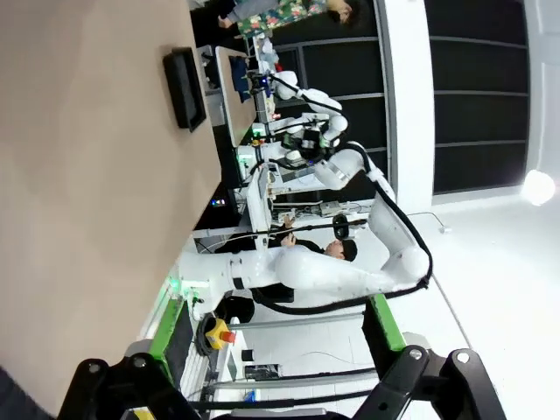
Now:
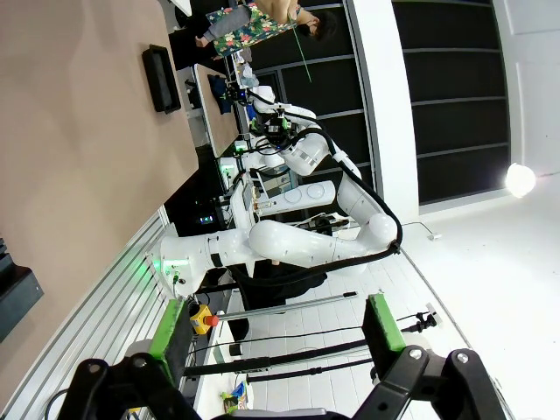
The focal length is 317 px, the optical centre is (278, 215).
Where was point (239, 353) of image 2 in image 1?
[251, 358]
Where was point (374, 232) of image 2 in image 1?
[406, 266]
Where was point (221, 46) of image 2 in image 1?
[246, 28]
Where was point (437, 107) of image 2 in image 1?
[459, 97]
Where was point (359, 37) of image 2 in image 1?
[385, 20]
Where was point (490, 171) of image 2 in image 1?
[506, 166]
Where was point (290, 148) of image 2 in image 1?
[323, 162]
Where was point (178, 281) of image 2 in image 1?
[197, 301]
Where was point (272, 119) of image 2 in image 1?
[306, 130]
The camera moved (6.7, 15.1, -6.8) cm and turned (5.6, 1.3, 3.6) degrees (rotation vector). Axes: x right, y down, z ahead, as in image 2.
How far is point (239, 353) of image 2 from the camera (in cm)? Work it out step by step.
Match in image 1: (251, 358)
Lens distortion: too large to triangulate
Estimated depth ≈ 129.8 cm
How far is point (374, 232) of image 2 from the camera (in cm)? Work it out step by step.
Match in image 1: (406, 266)
Lens distortion: too large to triangulate
Estimated depth ≈ 87.3 cm
